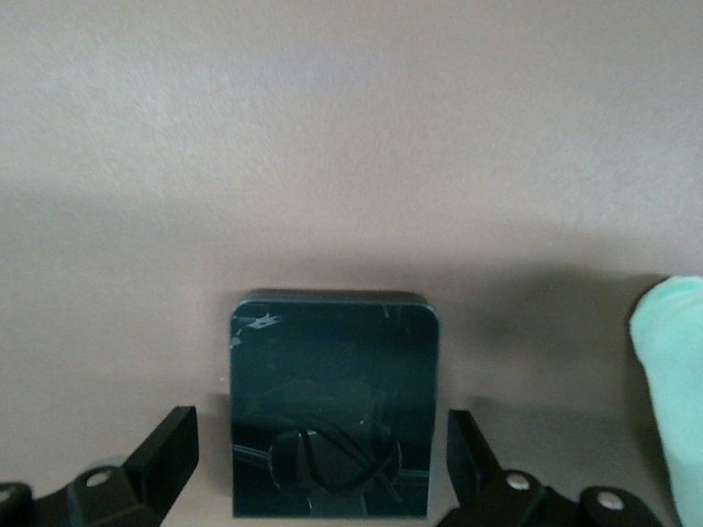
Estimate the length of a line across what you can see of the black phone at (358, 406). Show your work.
Actual size ≈ 7.0 cm
Endpoints: (231, 406), (435, 406)
Apparent size = 435 − 231 = 204 px
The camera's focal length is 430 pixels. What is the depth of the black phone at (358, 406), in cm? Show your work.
Depth = focal length × actual size ÷ apparent size = 430 × 7.0 ÷ 204 = 14.8 cm
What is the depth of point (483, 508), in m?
0.093
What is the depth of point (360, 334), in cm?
14.2
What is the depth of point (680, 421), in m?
0.134
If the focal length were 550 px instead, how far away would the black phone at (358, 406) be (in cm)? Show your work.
Depth = focal length × actual size ÷ apparent size = 550 × 7.0 ÷ 204 = 18.9 cm
